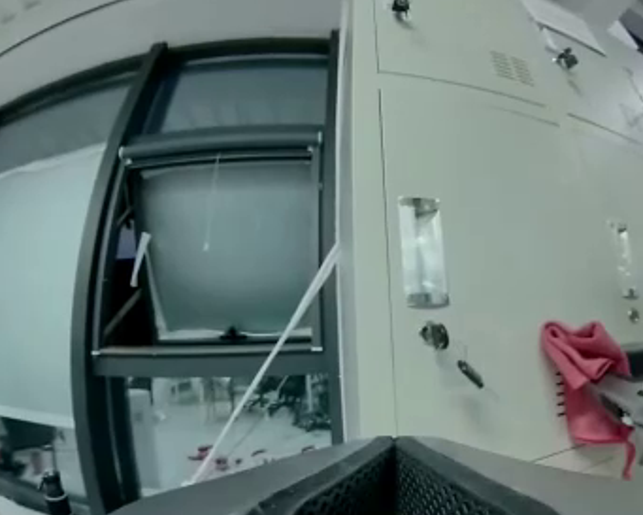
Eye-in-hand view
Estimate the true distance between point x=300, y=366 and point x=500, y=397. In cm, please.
74.0 cm
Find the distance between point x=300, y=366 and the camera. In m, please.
0.876 m
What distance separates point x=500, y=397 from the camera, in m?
0.209 m
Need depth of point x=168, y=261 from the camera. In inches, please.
48.8 in
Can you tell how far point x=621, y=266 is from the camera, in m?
0.241 m
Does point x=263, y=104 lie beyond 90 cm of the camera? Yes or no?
yes
